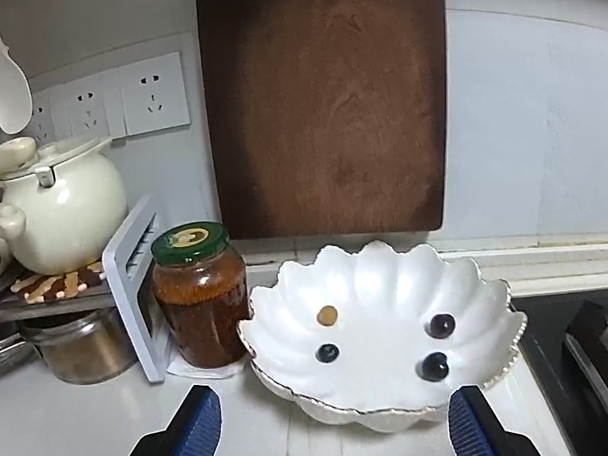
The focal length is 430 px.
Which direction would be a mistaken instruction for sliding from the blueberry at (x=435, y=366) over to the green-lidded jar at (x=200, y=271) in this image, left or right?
Right

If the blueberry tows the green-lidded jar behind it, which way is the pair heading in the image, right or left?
Right

